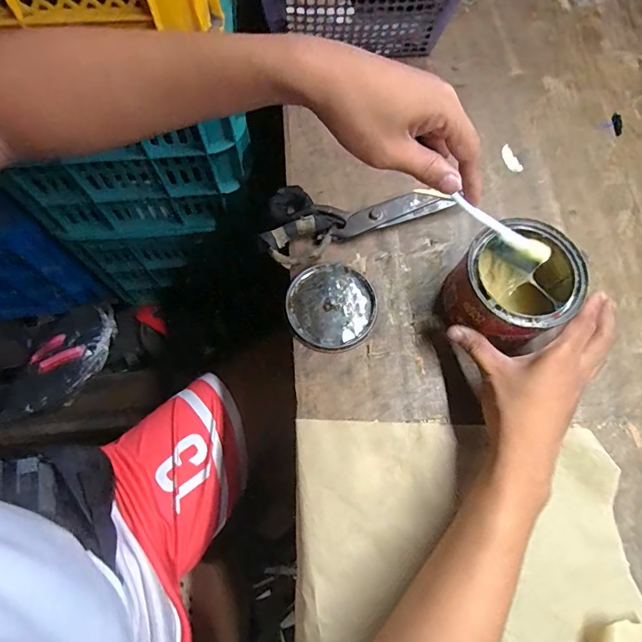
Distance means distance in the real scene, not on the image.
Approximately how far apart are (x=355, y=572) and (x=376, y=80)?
1.228 ft

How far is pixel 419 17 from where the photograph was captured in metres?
0.490

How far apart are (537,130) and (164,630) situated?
0.712 m

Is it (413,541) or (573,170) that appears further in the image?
(573,170)

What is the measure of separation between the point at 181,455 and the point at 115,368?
460 mm

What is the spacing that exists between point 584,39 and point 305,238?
1.538 feet

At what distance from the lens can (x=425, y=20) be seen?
1.624 ft

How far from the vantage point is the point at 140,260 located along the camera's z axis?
79.7cm

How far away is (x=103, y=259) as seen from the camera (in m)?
0.762

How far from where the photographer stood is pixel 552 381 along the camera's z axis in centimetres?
34.9

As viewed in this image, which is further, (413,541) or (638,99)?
(638,99)

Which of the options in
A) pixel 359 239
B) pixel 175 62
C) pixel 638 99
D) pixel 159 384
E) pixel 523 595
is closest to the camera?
pixel 175 62

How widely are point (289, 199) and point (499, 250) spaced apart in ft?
0.767

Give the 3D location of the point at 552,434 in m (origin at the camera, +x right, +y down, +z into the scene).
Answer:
(0.182, 0.090, 0.341)

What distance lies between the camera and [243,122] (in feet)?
1.782

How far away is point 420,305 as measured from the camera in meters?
0.457

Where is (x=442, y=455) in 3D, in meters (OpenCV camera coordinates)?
(0.112, 0.125, 0.402)

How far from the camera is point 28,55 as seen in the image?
27.7 centimetres

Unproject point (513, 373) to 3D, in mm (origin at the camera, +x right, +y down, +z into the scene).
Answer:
(163, 45, 368)

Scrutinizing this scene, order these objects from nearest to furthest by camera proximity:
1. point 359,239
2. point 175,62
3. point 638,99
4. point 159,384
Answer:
point 175,62, point 359,239, point 638,99, point 159,384

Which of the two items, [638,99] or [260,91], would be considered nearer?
[260,91]

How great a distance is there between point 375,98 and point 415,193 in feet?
0.711

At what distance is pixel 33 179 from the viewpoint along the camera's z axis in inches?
21.63
